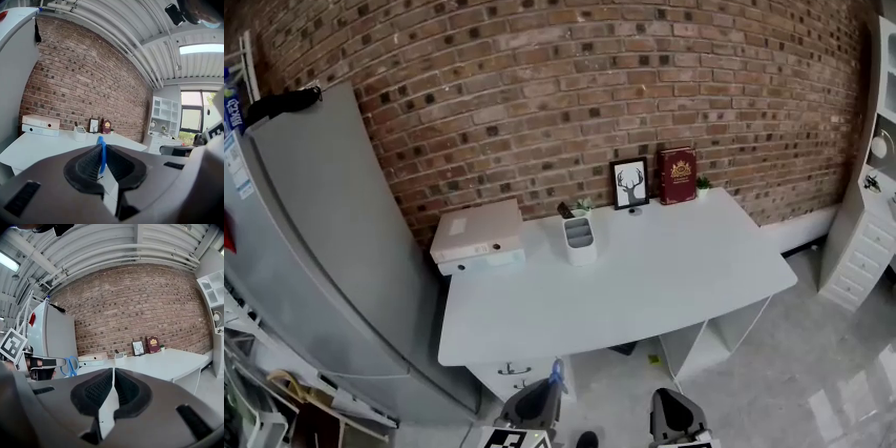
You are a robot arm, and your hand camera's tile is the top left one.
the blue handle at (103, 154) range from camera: 101 mm
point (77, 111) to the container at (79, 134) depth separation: 262 mm
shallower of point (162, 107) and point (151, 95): Point (162, 107)
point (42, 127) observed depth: 353 mm
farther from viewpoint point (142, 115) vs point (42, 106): Point (142, 115)
